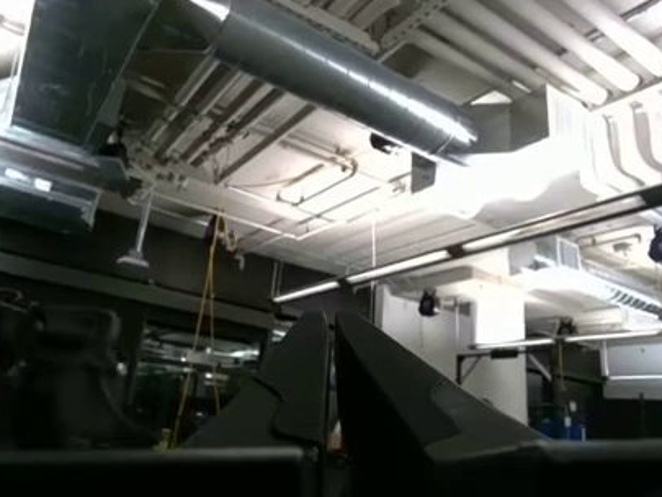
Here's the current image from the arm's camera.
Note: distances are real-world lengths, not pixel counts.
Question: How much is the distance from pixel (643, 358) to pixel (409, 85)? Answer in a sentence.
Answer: Measured in 3D, the distance from pixel (643, 358) to pixel (409, 85) is 11.8 feet.

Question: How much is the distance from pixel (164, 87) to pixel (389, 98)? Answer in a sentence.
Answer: Measured in 3D, the distance from pixel (164, 87) to pixel (389, 98) is 4.7 feet.

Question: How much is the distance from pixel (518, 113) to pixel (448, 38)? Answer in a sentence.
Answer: Measured in 3D, the distance from pixel (518, 113) to pixel (448, 38) is 1.7 feet.

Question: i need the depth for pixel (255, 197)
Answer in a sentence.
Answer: The camera is separated from pixel (255, 197) by 13.3 feet.

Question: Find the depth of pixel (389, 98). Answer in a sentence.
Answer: Pixel (389, 98) has a depth from the camera of 7.4 feet.

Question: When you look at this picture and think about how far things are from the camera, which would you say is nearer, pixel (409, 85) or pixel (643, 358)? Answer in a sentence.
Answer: Comparing pixel (409, 85) with pixel (643, 358), the nearer to the camera is pixel (409, 85).

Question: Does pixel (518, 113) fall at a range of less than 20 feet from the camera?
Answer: yes

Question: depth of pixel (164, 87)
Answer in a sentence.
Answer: The picture puts pixel (164, 87) at a depth of 9.8 feet.

